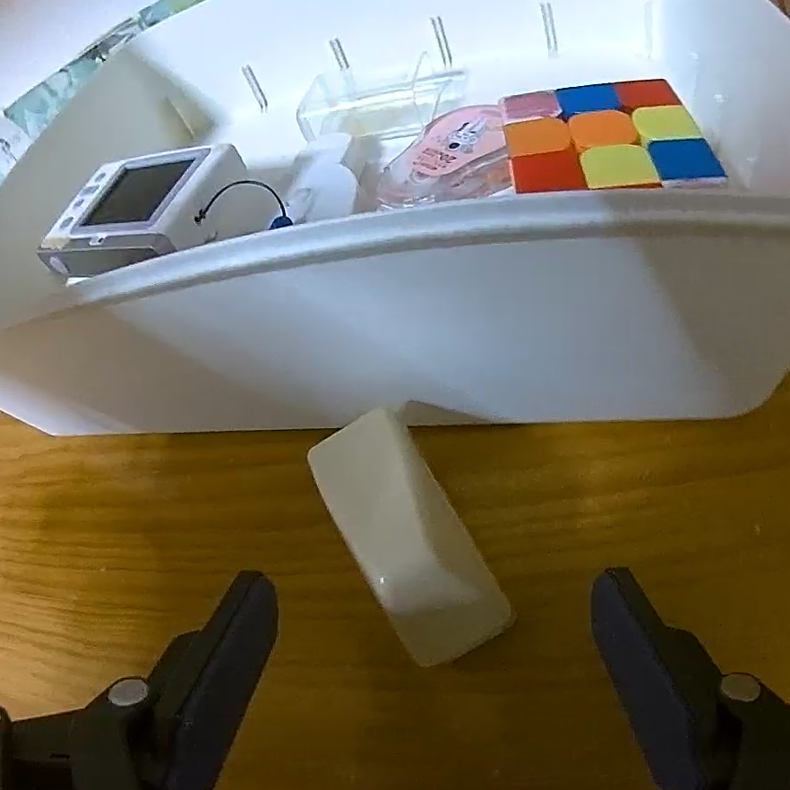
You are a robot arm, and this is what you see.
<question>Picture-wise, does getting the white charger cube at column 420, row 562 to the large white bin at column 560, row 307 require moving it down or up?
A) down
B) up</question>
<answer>B) up</answer>
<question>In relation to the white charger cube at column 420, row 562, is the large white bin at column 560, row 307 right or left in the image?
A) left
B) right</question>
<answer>B) right</answer>
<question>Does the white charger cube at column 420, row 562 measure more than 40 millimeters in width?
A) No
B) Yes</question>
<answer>A) No</answer>
